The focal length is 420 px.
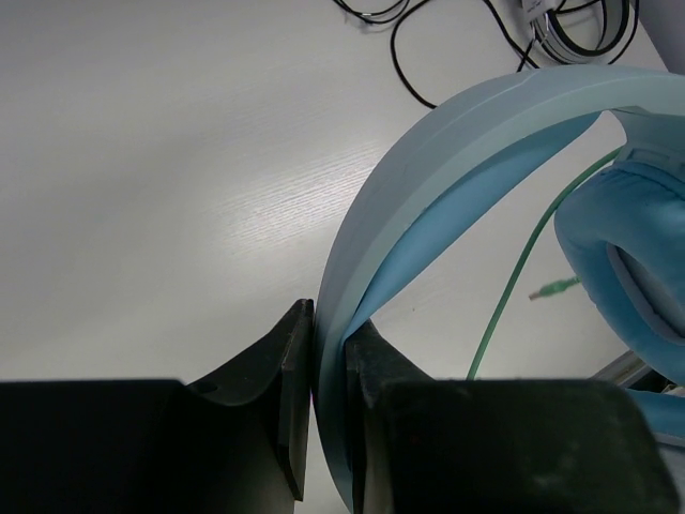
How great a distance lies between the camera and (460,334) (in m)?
0.451

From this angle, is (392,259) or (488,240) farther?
(488,240)

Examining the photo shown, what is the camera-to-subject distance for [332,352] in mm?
110

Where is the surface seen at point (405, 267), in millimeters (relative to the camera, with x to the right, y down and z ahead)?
(16, 1, 111)

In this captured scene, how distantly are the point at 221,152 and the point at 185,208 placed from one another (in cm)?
6.8

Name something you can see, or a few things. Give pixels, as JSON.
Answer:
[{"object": "padded band", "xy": [471, 139]}]

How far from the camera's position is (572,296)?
496mm

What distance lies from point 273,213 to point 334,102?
0.149 m

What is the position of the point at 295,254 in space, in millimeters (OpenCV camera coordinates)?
(-50, -9, 422)

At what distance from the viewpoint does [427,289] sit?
0.451m

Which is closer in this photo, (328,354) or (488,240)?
(328,354)

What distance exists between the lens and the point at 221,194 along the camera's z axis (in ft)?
1.362

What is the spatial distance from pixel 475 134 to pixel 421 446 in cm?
8.4

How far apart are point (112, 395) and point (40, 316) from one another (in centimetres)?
40.6

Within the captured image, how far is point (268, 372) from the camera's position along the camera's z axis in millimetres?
85

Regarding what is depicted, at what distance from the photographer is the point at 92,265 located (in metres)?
0.374

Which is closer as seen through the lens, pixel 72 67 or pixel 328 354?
pixel 328 354

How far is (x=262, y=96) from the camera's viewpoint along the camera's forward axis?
1.464 feet
